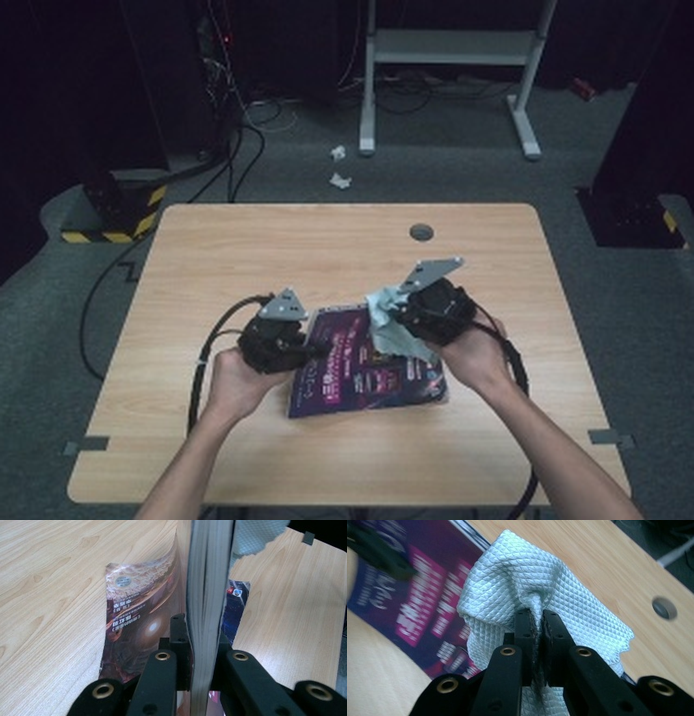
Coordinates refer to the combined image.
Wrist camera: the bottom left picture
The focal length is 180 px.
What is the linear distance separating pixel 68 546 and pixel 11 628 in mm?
158

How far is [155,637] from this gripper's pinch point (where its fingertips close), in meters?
0.120

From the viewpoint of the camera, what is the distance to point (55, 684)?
19.2cm

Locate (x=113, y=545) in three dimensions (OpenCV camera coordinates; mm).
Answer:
(-104, -128, 309)

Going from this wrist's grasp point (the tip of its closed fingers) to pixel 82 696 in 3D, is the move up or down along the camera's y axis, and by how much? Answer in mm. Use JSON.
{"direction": "down", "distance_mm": 17}

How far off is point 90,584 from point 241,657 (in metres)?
0.250

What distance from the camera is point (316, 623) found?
271 millimetres

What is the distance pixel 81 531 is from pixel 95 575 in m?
0.113

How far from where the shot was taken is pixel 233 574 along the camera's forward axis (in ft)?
1.006

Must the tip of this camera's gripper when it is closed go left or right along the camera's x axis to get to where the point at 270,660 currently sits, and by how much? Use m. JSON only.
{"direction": "right", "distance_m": 0.118}

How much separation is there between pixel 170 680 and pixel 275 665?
0.722ft

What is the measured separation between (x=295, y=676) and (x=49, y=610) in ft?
1.094

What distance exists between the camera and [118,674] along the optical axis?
0.203 m

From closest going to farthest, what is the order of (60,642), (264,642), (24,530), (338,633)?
(60,642) → (264,642) → (338,633) → (24,530)

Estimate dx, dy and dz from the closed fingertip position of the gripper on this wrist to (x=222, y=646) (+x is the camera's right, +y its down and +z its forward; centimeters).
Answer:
(1.3, 0.6, -3.2)

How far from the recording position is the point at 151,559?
30.2 centimetres

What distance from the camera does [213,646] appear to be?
0.232ft

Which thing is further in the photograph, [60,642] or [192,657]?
[60,642]

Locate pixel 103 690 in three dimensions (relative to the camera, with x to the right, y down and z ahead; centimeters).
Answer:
(-2.4, 2.5, 6.0)

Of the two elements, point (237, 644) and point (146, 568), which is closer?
point (237, 644)

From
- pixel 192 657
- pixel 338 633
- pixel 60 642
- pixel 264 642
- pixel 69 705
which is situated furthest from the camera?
pixel 338 633

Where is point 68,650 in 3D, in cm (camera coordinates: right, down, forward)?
(-12.6, 3.8, 21.2)

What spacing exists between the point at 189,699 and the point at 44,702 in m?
0.182

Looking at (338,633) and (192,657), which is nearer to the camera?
(192,657)

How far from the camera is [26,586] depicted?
9.80 inches

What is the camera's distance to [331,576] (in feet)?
1.085

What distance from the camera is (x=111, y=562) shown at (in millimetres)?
288
